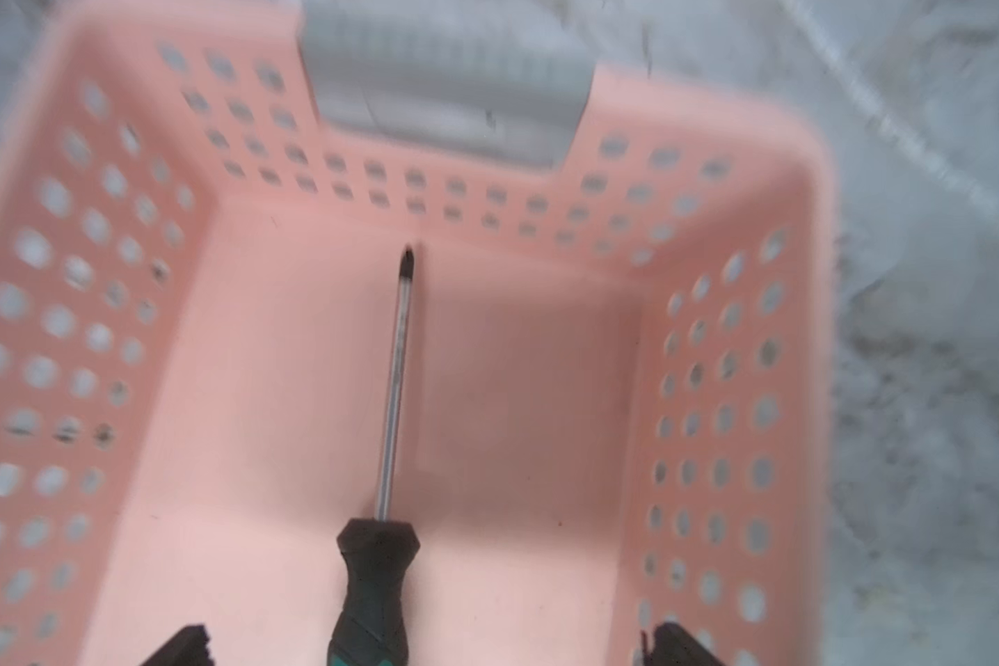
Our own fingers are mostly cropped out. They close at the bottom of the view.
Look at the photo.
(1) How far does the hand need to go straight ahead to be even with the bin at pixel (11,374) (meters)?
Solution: 0.055 m
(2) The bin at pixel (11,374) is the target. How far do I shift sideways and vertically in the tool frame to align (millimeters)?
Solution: 113 mm left, then 31 mm up
